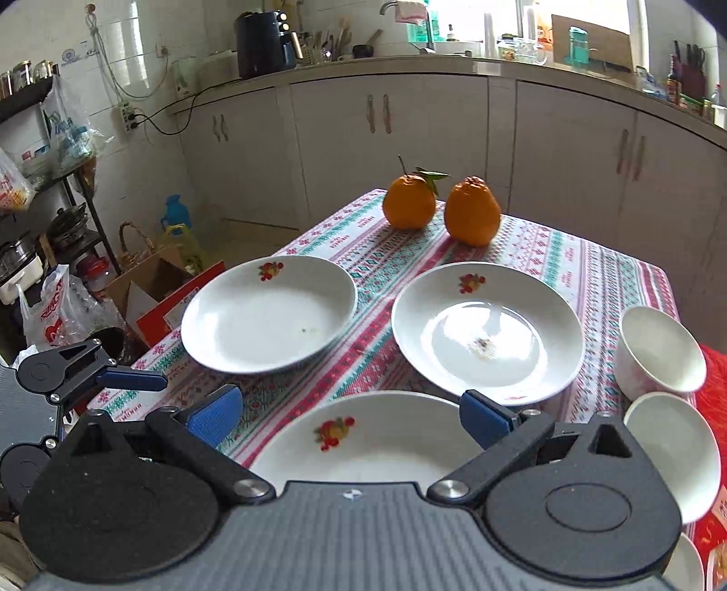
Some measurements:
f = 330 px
Along the viewing direction, how far away is the spot at <310, 26> in m? Return JSON. -> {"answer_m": 1.25}
i need the depth for the spot at <356, 188>
Use m. Return JSON. -> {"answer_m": 1.26}
Depth estimate for the spot at <314, 170>, please. Use m. Return JSON. -> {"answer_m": 1.30}
Which is farther from the spot the photo was taken from, the spot at <365, 450> or the spot at <598, 227>? Return JSON. -> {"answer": "spot at <598, 227>"}
Please determine whether the spot at <182, 58> is closer to the camera than the spot at <85, 442>. Return JSON. -> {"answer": false}
Compute the norm of the vector from the spot at <365, 450> to the spot at <598, 227>. Use m. Return JSON. -> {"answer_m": 1.06}
Straight-line distance, the spot at <310, 26> to the spot at <85, 442> in m? Return JSON. -> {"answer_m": 1.91}
